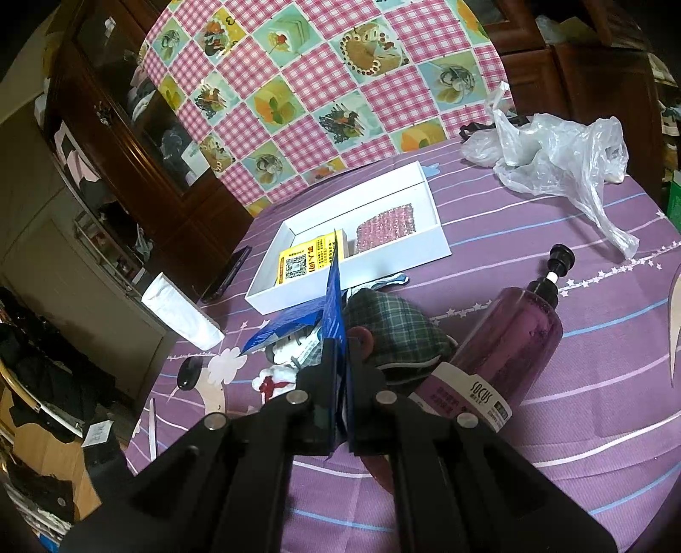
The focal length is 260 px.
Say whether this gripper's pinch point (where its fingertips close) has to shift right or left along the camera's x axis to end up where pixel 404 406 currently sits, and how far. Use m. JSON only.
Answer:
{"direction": "right", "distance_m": 0.020}

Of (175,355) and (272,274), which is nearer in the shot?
(272,274)

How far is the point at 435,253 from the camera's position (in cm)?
24.9

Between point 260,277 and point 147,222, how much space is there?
99.2 cm

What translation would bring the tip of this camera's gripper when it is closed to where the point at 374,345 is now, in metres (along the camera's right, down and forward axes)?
(0.025, 0.009, 0.047)

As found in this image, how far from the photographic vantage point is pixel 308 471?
16.8cm

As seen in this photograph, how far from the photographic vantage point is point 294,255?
347mm

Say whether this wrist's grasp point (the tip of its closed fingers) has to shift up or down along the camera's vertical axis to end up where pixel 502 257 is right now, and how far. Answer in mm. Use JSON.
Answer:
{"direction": "up", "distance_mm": 59}

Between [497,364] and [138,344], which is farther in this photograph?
[138,344]

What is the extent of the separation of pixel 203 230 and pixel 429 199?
853 millimetres

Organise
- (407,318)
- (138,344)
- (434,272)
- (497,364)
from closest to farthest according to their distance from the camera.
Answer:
(497,364), (407,318), (434,272), (138,344)

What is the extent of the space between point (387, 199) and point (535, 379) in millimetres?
350

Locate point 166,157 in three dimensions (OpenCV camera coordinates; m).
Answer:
(-0.601, -0.435, 0.700)

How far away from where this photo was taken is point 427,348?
156 mm

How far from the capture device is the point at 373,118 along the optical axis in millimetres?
475

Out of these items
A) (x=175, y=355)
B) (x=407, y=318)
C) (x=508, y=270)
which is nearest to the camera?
(x=407, y=318)

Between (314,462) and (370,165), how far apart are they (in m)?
0.567

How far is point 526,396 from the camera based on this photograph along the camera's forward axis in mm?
124

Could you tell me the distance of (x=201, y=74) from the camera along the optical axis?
42.4 centimetres

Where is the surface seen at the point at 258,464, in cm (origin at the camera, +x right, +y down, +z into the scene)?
(-1.9, 4.5, 5.0)

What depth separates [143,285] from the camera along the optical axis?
1902 mm

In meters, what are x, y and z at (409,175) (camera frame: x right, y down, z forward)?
(0.113, -0.165, 0.378)

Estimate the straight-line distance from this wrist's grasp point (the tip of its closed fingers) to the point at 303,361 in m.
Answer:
0.113

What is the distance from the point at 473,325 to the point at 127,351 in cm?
281.1

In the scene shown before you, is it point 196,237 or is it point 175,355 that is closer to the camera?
point 175,355

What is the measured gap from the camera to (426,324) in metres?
0.168

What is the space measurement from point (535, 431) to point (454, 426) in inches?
4.23
